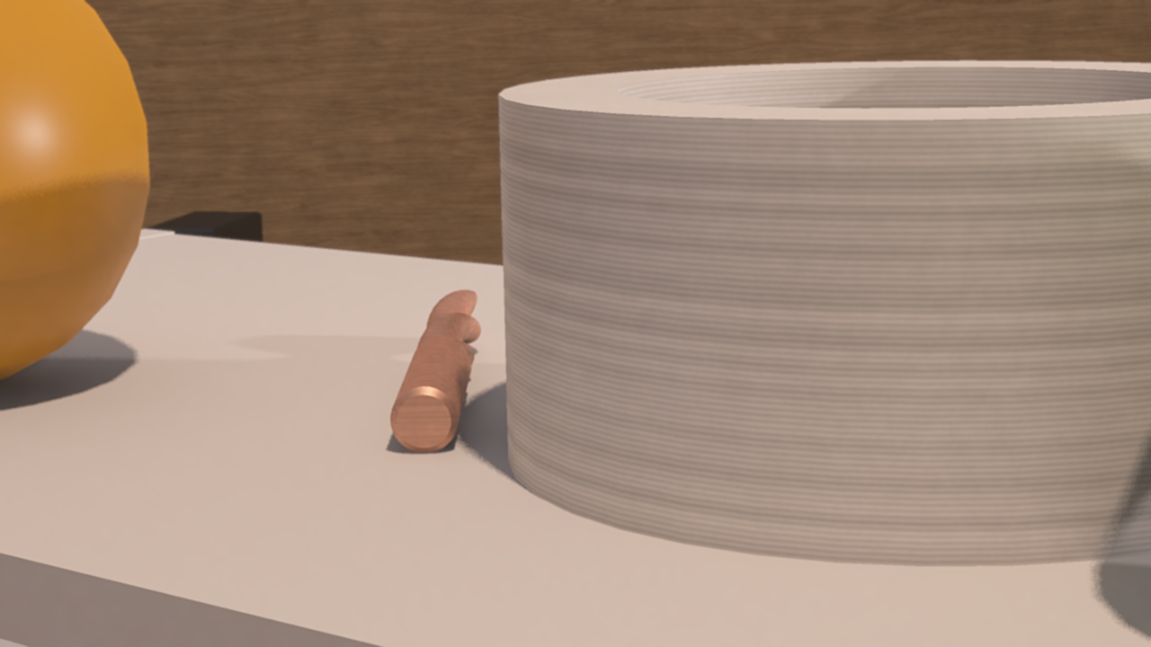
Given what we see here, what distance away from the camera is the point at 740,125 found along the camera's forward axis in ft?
0.737

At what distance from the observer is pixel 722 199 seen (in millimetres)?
227

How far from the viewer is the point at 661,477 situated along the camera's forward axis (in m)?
0.238

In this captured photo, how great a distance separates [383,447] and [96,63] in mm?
76

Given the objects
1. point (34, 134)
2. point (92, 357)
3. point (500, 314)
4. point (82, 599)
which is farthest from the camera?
point (500, 314)

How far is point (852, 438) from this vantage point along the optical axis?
0.226 metres

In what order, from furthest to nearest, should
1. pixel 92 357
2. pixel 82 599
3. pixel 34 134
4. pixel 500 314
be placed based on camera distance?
pixel 500 314 > pixel 92 357 > pixel 34 134 > pixel 82 599

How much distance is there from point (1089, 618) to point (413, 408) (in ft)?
0.339

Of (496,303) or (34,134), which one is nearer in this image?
(34,134)

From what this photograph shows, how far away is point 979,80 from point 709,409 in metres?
0.095

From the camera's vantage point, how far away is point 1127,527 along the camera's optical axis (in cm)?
22.8

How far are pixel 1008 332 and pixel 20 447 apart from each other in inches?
5.53

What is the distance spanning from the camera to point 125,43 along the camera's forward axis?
12.240 ft

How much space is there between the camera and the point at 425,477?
0.269m

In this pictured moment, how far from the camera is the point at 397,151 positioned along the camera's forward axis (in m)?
3.818

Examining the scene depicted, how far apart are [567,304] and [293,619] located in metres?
0.054

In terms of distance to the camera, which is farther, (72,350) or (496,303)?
(496,303)

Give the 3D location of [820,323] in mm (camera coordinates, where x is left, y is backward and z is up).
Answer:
(-26, -225, 0)

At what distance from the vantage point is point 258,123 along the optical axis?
3.781m

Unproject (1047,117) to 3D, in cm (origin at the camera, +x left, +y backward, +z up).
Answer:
(-4.9, -21.8, 2.1)

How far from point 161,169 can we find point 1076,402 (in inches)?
143.76

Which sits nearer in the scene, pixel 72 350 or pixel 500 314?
pixel 72 350

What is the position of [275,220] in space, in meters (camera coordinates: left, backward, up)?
(0.543, -3.815, 0.187)
